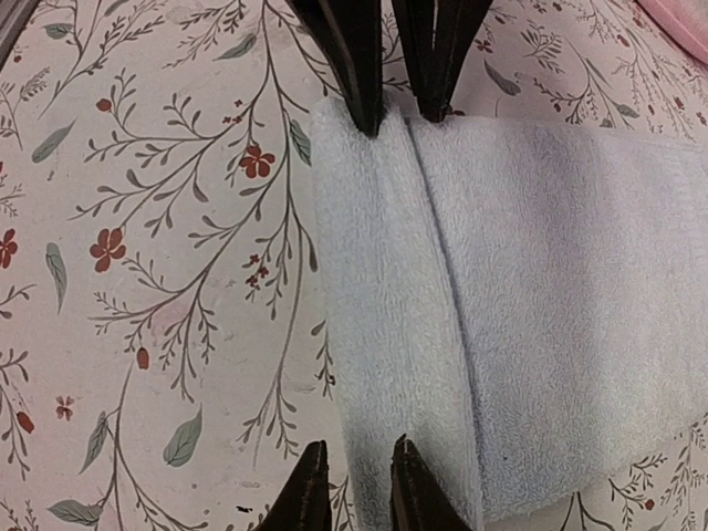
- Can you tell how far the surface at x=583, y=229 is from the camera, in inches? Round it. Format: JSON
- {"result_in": 6}
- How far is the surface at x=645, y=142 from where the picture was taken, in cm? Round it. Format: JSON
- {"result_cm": 18}
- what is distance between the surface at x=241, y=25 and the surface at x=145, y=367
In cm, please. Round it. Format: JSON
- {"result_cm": 18}
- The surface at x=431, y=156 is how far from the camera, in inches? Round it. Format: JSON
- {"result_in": 6}
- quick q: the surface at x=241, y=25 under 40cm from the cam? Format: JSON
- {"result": true}
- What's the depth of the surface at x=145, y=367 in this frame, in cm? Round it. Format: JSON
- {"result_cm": 12}
